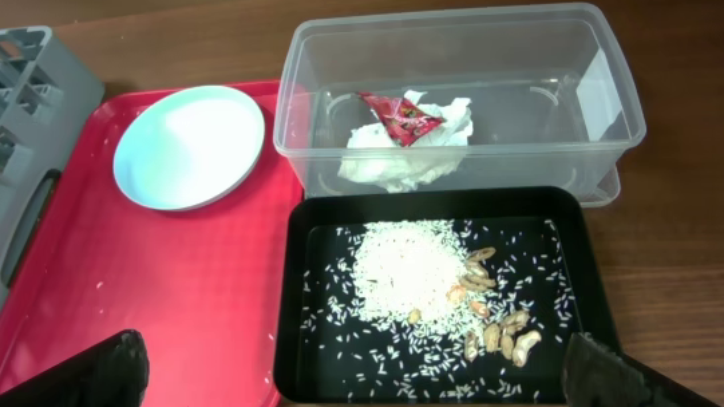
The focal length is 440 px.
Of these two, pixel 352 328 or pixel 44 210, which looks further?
pixel 44 210

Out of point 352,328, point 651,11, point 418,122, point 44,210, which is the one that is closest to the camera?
point 352,328

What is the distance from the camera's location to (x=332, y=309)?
40.7 cm

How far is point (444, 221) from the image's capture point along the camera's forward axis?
0.438 meters

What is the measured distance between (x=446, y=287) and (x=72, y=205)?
0.438 m

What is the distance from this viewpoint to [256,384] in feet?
1.253

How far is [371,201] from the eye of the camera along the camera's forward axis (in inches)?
16.89

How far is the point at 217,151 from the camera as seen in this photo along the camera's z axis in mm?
514

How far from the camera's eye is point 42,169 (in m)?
0.492

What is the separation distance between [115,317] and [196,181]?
16.4 cm

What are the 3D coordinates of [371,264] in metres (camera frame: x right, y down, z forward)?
(0.009, 0.059, 0.424)

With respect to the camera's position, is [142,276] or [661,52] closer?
[142,276]

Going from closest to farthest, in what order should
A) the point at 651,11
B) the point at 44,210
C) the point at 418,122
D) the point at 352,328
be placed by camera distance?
the point at 352,328 < the point at 418,122 < the point at 44,210 < the point at 651,11

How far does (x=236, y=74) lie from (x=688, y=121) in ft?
1.797

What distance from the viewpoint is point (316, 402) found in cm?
35.7

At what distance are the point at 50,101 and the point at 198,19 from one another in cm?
25.6

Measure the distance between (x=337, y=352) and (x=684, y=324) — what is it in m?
0.294

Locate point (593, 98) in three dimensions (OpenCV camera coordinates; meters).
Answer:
(0.231, -0.105, 0.433)

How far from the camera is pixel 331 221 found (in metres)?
0.448

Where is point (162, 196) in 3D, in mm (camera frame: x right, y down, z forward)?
(-226, -9, 486)

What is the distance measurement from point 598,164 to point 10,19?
901 mm

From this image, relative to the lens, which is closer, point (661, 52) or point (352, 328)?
point (352, 328)

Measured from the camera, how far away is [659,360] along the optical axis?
14.03 inches
